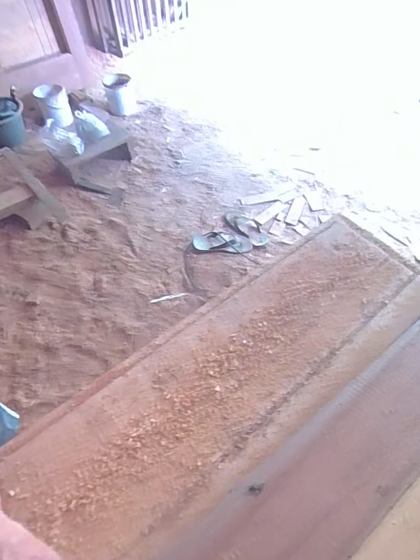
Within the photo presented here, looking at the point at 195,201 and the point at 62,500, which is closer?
the point at 62,500

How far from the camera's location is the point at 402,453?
379 mm

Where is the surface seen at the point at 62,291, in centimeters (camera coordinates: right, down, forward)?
(-58.1, 4.6, 140.9)

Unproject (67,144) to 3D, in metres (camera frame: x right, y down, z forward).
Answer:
(-0.650, -0.618, 1.629)

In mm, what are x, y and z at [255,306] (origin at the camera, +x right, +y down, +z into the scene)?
(67, 39, 520)

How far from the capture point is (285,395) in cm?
44.8

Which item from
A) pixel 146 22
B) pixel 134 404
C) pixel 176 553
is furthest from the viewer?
pixel 146 22

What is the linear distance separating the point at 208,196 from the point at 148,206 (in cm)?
28.8

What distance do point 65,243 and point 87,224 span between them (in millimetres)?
141

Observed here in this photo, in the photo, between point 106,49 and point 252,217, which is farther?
point 106,49

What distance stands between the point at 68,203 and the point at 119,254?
0.376m

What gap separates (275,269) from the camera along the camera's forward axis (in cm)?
55.9

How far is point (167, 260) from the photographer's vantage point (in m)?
1.496

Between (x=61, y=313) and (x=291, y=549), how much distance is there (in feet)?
3.943

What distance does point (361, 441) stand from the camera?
0.386 metres

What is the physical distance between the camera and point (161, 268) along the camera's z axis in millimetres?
1479

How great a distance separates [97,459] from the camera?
39.8 cm

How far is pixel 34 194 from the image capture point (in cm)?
155.9

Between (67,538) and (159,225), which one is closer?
(67,538)

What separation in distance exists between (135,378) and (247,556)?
223 millimetres

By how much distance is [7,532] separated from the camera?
0.298 meters

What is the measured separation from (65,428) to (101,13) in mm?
2511

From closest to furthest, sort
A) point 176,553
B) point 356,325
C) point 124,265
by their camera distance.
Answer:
1. point 176,553
2. point 356,325
3. point 124,265
